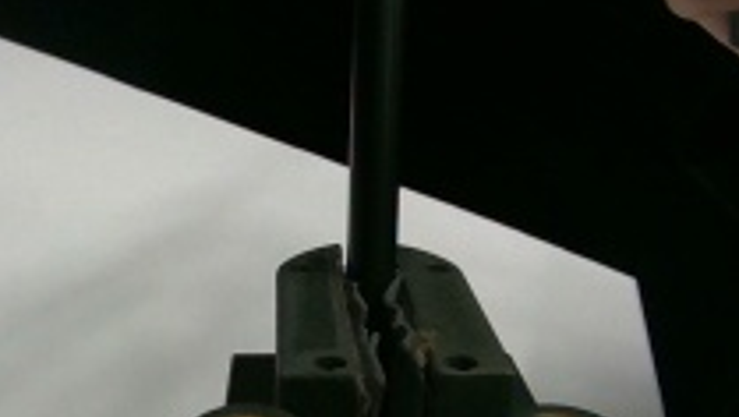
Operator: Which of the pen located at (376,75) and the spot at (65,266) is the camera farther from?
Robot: The spot at (65,266)
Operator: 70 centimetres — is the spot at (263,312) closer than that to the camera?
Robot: Yep
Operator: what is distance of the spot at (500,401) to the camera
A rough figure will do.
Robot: 8 centimetres
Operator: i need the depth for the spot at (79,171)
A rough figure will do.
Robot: 40 centimetres
